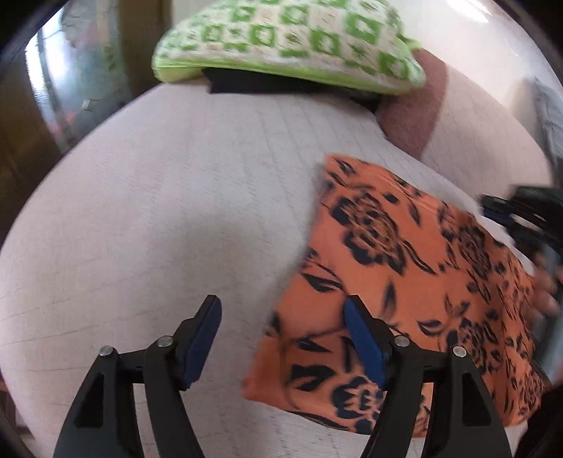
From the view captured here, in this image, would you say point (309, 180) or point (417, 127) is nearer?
point (309, 180)

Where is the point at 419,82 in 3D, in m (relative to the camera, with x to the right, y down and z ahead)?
(0.185, -0.208, 0.180)

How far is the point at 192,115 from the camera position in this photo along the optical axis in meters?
0.266

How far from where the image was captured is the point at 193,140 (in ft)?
0.763

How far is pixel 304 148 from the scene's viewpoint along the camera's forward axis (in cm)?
24.2

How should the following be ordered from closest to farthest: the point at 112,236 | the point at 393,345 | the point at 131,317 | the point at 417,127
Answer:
the point at 393,345, the point at 131,317, the point at 112,236, the point at 417,127

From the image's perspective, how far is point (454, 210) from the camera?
206 mm

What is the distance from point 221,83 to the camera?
0.302 metres

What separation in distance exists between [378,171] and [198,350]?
0.226 metres

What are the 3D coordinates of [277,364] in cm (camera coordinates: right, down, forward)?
(-0.2, 7.2, 10.9)

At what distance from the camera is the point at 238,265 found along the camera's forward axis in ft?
0.515

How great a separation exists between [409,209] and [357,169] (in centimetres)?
6.8

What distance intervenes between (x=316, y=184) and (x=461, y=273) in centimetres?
18.3

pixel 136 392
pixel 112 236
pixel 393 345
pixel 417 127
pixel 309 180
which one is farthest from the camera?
pixel 417 127

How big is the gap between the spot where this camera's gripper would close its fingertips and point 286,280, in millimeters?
25

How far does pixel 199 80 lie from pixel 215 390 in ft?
1.685

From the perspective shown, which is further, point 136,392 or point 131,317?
point 131,317

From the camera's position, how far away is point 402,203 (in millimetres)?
191

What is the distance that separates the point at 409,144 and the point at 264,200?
307 mm

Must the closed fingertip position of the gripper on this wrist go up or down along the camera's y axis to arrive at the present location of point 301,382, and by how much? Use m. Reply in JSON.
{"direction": "down", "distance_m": 0.047}

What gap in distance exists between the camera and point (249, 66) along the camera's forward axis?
25.6 cm

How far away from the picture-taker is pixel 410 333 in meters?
0.124

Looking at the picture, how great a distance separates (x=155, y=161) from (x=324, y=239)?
0.208 meters

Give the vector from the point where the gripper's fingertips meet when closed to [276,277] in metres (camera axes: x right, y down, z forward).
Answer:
(-0.003, -0.007, 0.024)

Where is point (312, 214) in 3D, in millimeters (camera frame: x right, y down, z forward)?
(28, -22, 189)

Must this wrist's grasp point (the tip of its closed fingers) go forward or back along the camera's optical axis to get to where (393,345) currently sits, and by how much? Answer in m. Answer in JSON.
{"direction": "back", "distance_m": 0.060}
